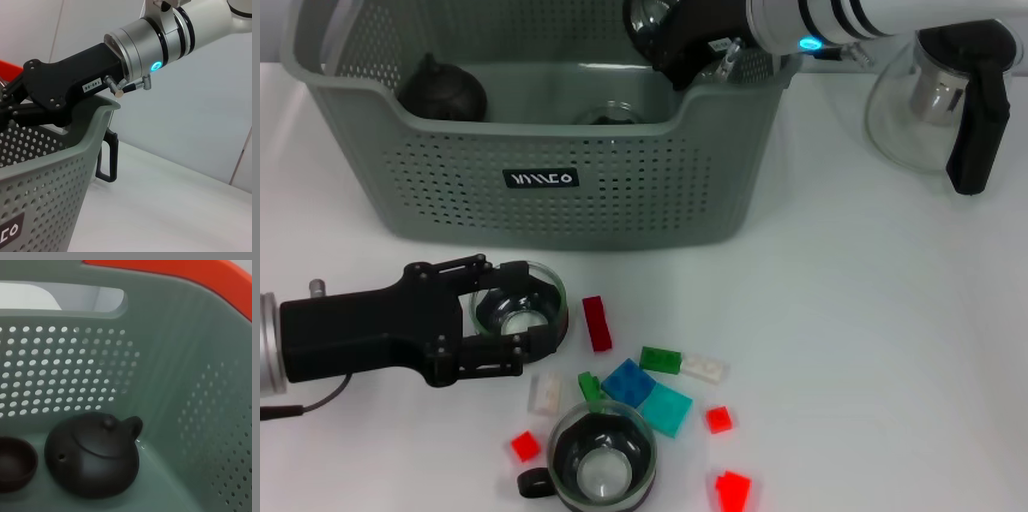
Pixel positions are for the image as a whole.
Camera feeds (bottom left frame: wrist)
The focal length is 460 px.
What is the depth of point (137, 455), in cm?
39.0
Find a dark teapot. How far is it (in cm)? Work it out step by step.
Location: (94, 457)
Edges: (44, 451), (139, 458)
Span in pixels = √((139 - 44)² + (458 - 451)²) = 95 px
True span ≈ 7.9 cm
Depth = focal length × true span / span in pixels = 460 × 7.9 / 95 = 38.3 cm
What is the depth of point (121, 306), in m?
0.360
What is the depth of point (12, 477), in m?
0.357
